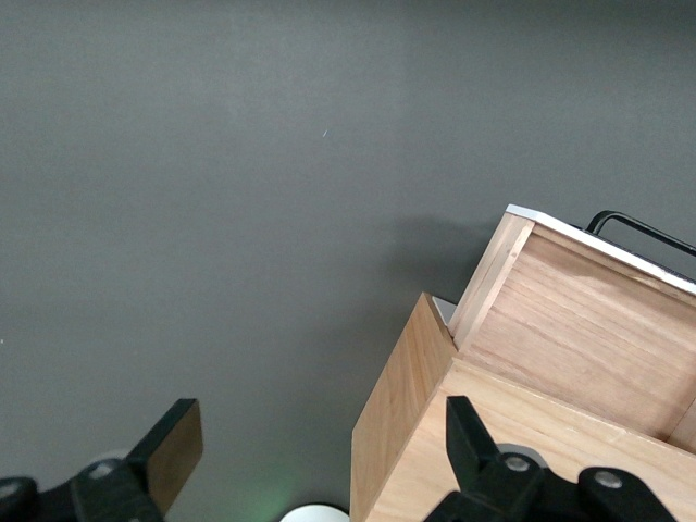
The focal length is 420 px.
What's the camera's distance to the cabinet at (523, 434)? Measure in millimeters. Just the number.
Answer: 418
